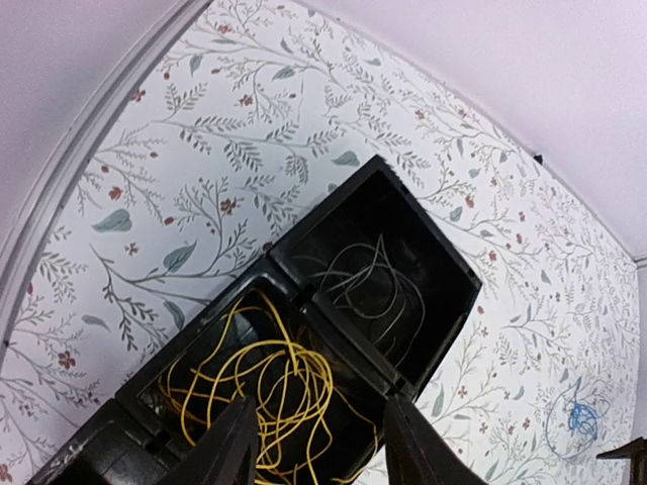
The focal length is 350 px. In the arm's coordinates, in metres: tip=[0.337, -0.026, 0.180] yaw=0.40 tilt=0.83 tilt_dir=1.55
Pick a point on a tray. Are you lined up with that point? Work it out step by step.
Tray: pixel (443, 240)
Where the gripper would land if lowered straight down: (230, 367)
Offset right in the picture ≈ 0.145 m
Offset up in the picture ≈ 0.095 m
Picture right, in the arm's axes = (cos(yaw), sin(yaw)) = (cos(0.40), sin(0.40)) = (0.921, 0.389)
Picture up, in the arm's axes = (-sin(yaw), cos(yaw)) = (-0.389, 0.921)
Move = offset right × picture right + offset up × picture up = 0.145 × (0.921, 0.389) + 0.095 × (-0.389, 0.921) = (0.097, 0.144) m
New position = tip + move = (0.337, -0.026) + (0.097, 0.144) = (0.434, 0.118) m
Distance to move = √(0.097² + 0.144²) = 0.174 m
Lined up (within 0.02 m)? 0.174 ≥ 0.02, so no
